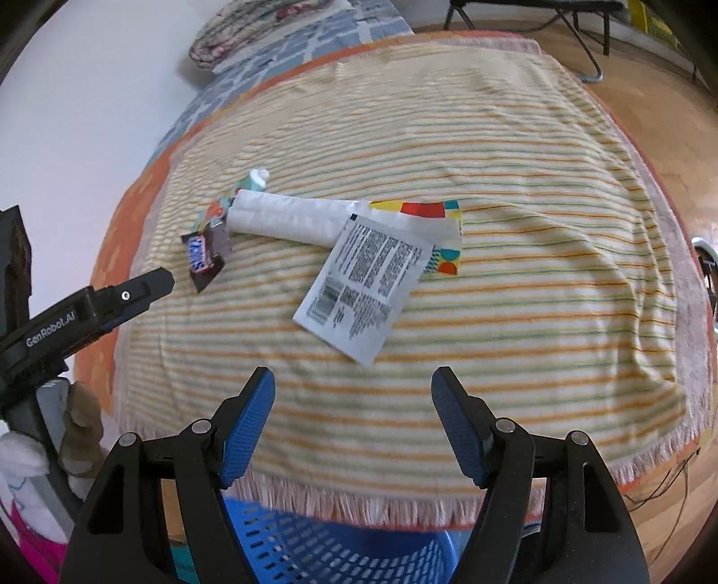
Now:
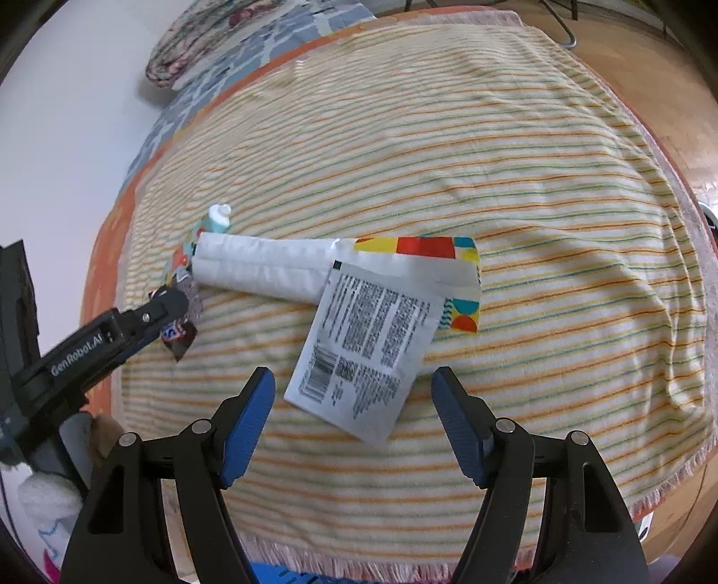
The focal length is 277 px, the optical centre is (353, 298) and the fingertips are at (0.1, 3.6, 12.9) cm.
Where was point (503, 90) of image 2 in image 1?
[506, 106]
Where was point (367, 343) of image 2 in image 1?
[369, 275]
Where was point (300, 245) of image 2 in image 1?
[326, 202]
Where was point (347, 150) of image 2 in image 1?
[372, 139]
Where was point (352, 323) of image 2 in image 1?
[359, 260]
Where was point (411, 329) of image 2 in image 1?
[405, 268]
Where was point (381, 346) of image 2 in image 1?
[380, 278]
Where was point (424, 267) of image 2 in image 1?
[420, 223]
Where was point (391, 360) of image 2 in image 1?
[386, 290]
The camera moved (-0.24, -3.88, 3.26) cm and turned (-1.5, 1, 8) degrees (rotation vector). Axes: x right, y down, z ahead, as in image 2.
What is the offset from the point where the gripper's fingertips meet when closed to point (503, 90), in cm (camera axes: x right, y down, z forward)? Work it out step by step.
In image 1: (506, 106)
Lens distortion: too large to triangulate
Depth ≈ 13.9 cm
Right of the camera ≈ 11.1 cm
Down from the camera ≈ -15.4 cm
From the fingertips = (right, down, depth) − fingertips = (11.1, -15.4, 13.9) − (0.1, 3.6, 12.9) = (11.0, -19.0, 1.0) cm
Would closing now pinch that exact spot? no
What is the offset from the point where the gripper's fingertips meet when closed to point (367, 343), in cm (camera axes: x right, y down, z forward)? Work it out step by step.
In image 1: (369, 275)
Lens distortion: small
Corrected for the turn = (369, 275) rotated by (1.5, -1, -8) degrees = (360, 266)
Parallax in y = 266 − 343 = -77 px
Pixels from centre = 266 − 298 = -32 px
Depth = (focal length × move down − pixels from centre × move ahead) ÷ parallax = (277 × (-3.88) − (-32) × 3.26) ÷ (-77) = (-1074.76 − (-104.32)) ÷ (-77) = -970.44 ÷ (-77) = 12.6 cm
Right of the camera = (x − centre x) × depth ÷ focal length = (367 − 353) × 12.6 ÷ 277 = 0.6 cm
Down from the camera = (y − centre y) × depth ÷ focal length = (343 − 298) × 12.6 ÷ 277 = 2.0 cm
From the fingertips = (right, down, depth) − fingertips = (0.6, 2.0, 12.6) − (0.1, 3.6, 12.9) = (0.5, -1.6, -0.3) cm
Would closing now pinch that exact spot? maybe
